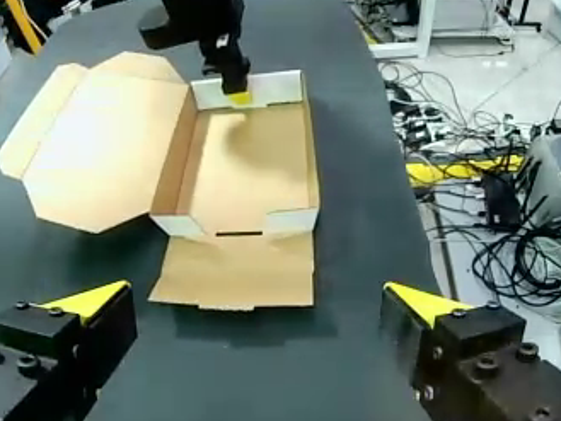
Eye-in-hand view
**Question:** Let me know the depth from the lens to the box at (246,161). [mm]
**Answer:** The box at (246,161) sits about 383 mm away.

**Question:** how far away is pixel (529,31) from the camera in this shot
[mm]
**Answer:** 1732 mm or so.

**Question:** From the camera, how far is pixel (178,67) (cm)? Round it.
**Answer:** The camera is 50 cm from pixel (178,67).

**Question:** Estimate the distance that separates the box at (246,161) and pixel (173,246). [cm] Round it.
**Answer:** Best guess: 12 cm.

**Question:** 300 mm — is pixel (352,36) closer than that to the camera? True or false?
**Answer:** false

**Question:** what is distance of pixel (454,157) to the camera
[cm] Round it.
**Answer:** Roughly 124 cm.

